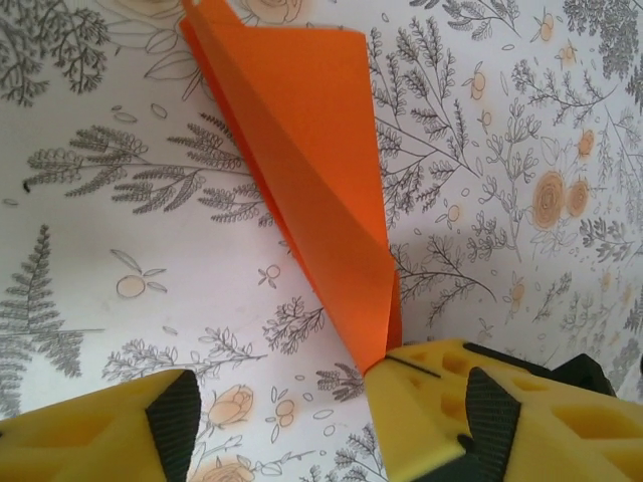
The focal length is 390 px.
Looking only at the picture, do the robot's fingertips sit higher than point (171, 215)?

No.

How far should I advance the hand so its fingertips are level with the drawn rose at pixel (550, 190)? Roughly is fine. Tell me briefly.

18 centimeters from the fingertips.

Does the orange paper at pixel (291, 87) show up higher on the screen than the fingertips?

Yes.

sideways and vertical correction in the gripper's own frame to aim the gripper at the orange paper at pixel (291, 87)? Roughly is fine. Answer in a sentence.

Move the gripper 1 centimeter left and 6 centimeters up.

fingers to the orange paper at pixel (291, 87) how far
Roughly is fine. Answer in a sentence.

The gap is 11 centimeters.

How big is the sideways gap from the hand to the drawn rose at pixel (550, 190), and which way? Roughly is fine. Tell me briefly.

Estimate: 15 centimeters right.

